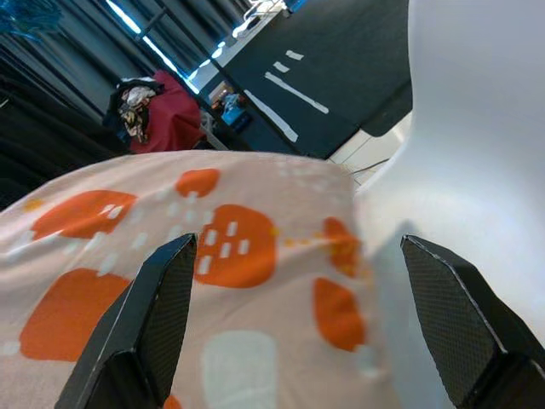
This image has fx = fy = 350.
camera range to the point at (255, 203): 30.2 centimeters
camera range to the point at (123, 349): 6.4 centimeters
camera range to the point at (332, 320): 22.8 centimeters
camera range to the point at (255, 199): 30.5 centimeters
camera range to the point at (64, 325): 17.5 centimeters
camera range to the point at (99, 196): 26.5 centimeters
